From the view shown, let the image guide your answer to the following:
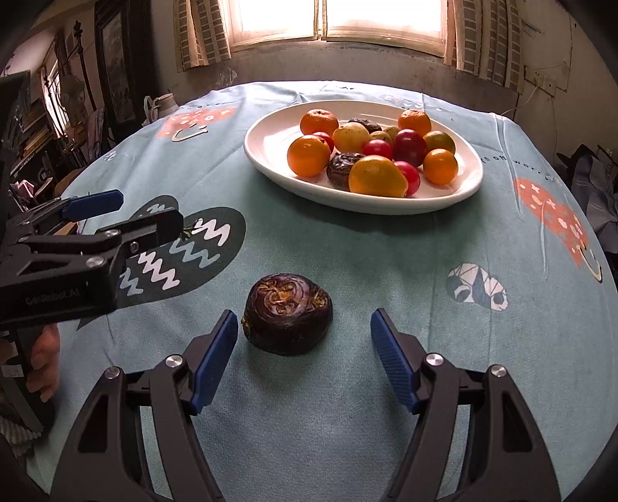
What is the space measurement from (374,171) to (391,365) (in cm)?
12.1

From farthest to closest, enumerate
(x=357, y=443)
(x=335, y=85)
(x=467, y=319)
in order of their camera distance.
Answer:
1. (x=335, y=85)
2. (x=467, y=319)
3. (x=357, y=443)

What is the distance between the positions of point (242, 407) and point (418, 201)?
0.516ft

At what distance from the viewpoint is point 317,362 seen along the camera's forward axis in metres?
0.113

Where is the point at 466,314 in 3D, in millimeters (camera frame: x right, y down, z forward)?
(97, 38, 116)

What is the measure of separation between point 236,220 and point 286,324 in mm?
110

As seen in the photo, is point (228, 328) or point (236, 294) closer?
point (228, 328)

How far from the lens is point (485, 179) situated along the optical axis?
0.654 feet

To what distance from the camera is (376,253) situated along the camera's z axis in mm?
156

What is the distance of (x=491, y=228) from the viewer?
155 mm

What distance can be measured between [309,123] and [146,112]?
1232mm

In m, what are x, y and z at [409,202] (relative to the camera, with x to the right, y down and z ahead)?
(0.066, -0.032, 0.139)

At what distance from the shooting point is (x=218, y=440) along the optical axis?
0.279ft

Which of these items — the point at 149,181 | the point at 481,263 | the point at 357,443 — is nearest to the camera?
the point at 357,443

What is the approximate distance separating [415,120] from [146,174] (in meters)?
0.352

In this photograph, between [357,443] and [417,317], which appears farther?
[417,317]

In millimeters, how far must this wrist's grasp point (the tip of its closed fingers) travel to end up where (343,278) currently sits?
34

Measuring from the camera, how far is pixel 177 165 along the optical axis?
0.842ft

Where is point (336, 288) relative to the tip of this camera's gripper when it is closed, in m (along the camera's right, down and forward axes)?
(0.017, -0.015, 0.011)

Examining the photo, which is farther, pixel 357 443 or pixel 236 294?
pixel 236 294

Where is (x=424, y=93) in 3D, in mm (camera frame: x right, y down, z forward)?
(510, -686, 761)

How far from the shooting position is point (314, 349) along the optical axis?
117mm

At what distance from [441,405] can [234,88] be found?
80.6 cm

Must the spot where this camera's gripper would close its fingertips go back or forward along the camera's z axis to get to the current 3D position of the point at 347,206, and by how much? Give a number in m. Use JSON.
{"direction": "forward", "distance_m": 0.027}

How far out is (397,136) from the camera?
0.652ft

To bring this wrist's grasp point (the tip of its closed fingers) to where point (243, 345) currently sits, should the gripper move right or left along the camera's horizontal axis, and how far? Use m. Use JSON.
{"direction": "left", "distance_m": 0.036}

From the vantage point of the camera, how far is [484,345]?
100 millimetres
